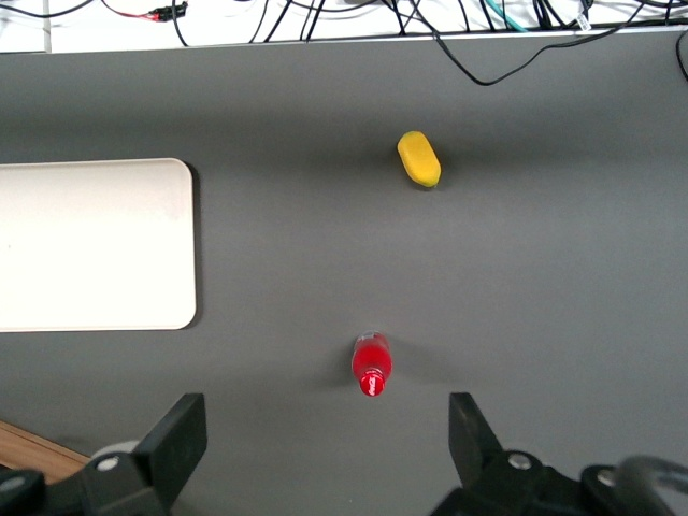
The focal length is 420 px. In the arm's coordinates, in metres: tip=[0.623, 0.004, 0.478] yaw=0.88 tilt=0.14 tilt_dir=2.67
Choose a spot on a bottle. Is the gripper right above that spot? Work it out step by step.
Bottle: at (371, 362)
Spot straight below the gripper: (354, 294)
Error right in the picture ≈ 0.022 m
Error up in the picture ≈ -0.071 m
Picture right, in the arm's axes = (cos(yaw), sin(yaw)) = (cos(0.88), sin(0.88)) = (0.637, 0.771)
Picture up, in the arm's axes = (-sin(yaw), cos(yaw)) = (-0.771, 0.637)
Move = error right * picture right + error up * picture up = 0.022 * (0.637, 0.771) + (-0.071) * (-0.771, 0.637) = (0.069, -0.028) m
Goal = tip + move = (0.623, 0.004) + (0.069, -0.028) = (0.692, -0.024) m
Length of the move = sqrt(0.069^2 + (-0.028)^2) = 0.074 m
Lined up (within 0.02 m)? 0.074 >= 0.02, so no
